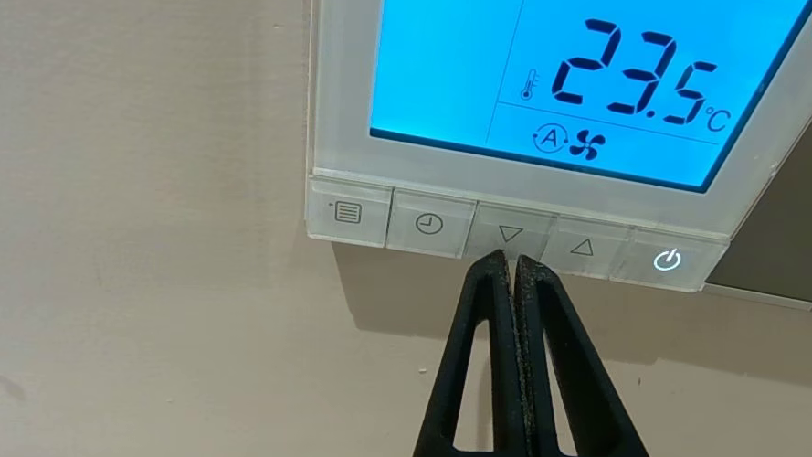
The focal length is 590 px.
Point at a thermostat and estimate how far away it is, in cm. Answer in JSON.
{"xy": [569, 98], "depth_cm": 10.1}
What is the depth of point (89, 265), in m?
0.146
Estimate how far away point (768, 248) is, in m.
0.125
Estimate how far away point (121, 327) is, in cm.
16.2
